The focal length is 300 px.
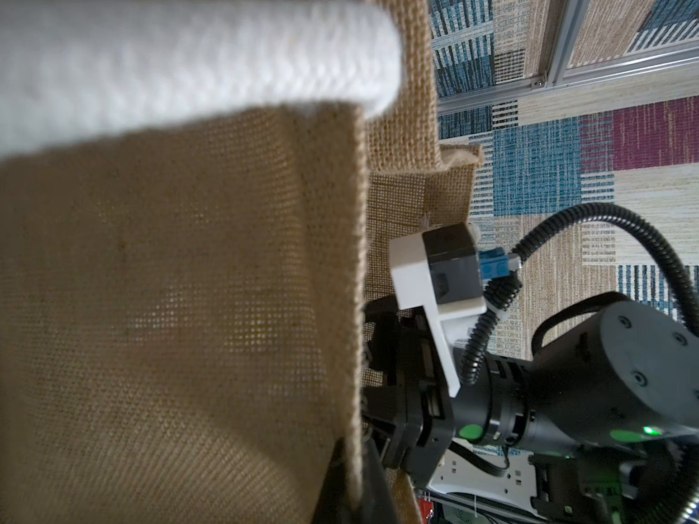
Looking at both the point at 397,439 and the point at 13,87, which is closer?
the point at 13,87

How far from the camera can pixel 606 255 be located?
0.673 metres

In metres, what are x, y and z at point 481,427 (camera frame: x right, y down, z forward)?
(0.085, 0.100, 0.192)

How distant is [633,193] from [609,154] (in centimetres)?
10.0

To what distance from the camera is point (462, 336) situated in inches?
6.77

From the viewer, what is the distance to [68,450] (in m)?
0.131

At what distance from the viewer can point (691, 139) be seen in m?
0.604

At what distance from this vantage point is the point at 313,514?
0.214ft

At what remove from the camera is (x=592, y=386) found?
154mm

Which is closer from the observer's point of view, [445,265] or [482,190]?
[445,265]

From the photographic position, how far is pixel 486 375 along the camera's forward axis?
0.647 feet

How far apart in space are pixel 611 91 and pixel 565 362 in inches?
31.80

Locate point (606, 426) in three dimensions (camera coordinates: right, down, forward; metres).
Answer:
(0.137, 0.082, 0.156)

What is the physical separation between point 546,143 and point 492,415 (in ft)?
2.518

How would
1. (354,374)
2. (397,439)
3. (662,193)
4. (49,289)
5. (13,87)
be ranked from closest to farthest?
(13,87), (354,374), (49,289), (397,439), (662,193)

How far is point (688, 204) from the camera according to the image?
0.609 metres

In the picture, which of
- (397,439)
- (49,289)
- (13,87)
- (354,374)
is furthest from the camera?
(397,439)

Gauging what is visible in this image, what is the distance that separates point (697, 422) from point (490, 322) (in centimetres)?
9.4

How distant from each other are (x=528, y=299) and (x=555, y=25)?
55.6 cm

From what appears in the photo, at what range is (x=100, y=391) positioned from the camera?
0.125 metres

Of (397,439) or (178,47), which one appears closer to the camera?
(178,47)

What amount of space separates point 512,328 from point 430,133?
0.820 meters

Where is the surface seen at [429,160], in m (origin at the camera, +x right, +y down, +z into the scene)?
(0.023, -0.028, 0.087)
